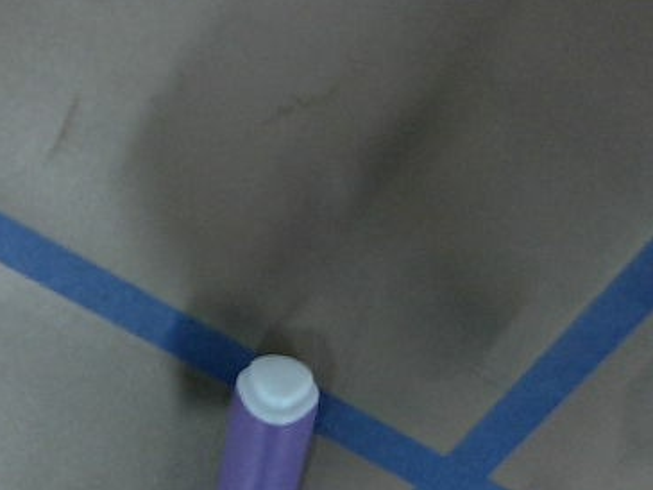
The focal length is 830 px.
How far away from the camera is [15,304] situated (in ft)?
0.520

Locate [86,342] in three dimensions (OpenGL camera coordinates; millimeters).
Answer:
(-47, -19, -162)

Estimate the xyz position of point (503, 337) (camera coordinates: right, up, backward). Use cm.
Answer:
(3.3, -1.7, -15.8)

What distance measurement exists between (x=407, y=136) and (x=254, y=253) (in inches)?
1.38

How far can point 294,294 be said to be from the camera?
0.155m

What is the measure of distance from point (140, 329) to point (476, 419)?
6.9cm

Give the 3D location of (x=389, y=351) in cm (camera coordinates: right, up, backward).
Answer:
(1.2, -2.0, -16.1)

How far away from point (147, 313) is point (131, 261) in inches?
0.46

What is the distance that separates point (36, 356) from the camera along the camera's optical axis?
6.47 inches

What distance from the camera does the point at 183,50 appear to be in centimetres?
13.4

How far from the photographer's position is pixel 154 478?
17.9 cm

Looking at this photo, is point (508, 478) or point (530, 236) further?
point (508, 478)

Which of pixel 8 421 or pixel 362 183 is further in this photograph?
pixel 8 421

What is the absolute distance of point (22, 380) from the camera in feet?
0.548

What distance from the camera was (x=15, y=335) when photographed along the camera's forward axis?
16.2 centimetres

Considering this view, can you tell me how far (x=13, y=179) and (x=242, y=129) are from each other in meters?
0.043

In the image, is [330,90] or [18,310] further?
[18,310]

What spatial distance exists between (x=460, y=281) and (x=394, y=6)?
5.2 cm

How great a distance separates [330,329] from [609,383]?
0.054 metres

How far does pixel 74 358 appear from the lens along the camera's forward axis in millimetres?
164

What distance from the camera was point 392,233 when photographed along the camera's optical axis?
0.148 metres
